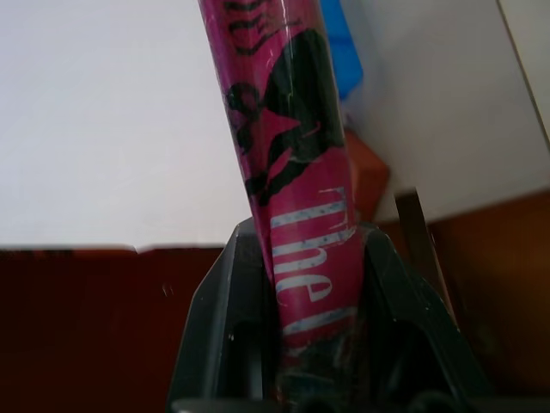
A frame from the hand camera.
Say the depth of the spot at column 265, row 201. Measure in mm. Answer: I'd say 61 millimetres.
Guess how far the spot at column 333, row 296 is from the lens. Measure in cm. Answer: The spot at column 333, row 296 sits about 6.1 centimetres away.
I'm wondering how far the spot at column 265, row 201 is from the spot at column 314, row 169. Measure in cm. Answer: My estimate is 1.0 centimetres.
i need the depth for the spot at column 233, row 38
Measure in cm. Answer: 6.1 centimetres, roughly.
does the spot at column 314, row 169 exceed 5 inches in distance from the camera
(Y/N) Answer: N.
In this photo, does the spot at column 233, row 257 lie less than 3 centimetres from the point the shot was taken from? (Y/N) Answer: N.
